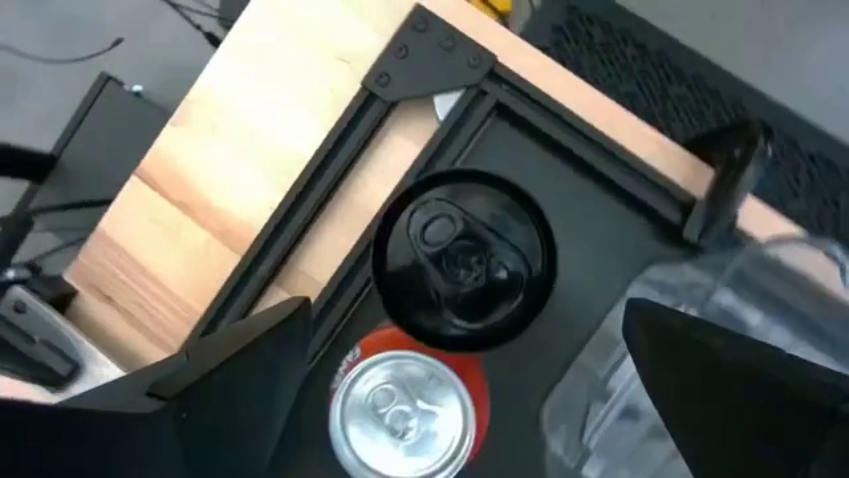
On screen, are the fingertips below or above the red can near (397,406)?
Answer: above
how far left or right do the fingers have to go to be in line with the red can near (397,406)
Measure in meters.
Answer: 0.022 m to the left
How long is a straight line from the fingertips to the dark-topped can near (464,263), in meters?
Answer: 0.021 m
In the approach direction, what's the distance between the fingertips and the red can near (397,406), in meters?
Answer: 0.034 m
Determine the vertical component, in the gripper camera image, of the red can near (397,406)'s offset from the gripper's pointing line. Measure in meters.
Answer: 0.058 m down
